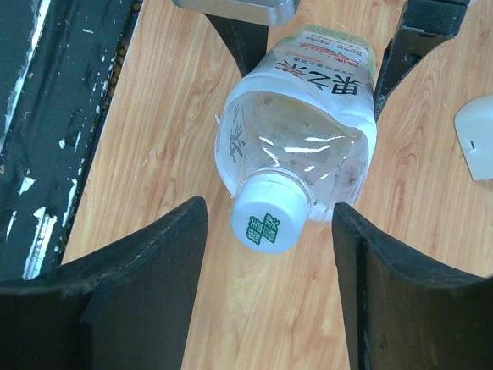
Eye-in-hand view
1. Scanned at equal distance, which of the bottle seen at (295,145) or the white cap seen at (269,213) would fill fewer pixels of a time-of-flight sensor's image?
the white cap
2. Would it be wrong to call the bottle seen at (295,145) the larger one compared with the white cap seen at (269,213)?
no
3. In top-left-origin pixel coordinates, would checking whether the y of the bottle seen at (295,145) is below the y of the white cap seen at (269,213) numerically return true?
yes
